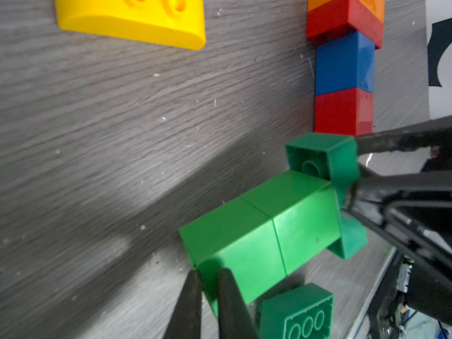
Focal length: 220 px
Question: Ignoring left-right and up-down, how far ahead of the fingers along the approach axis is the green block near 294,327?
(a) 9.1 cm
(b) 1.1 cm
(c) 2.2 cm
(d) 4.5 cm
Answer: c

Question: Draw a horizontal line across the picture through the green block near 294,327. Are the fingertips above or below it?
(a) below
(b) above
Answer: b

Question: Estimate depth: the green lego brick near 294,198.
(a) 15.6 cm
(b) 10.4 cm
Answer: b

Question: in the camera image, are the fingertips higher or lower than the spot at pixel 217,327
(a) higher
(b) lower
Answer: a

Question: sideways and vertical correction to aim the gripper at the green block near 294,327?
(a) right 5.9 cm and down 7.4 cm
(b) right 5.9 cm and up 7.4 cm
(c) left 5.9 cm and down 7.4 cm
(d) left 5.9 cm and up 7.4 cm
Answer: a

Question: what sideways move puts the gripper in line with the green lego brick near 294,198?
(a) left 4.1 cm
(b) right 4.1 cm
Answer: b

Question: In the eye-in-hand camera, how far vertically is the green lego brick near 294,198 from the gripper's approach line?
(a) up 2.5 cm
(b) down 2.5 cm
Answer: a

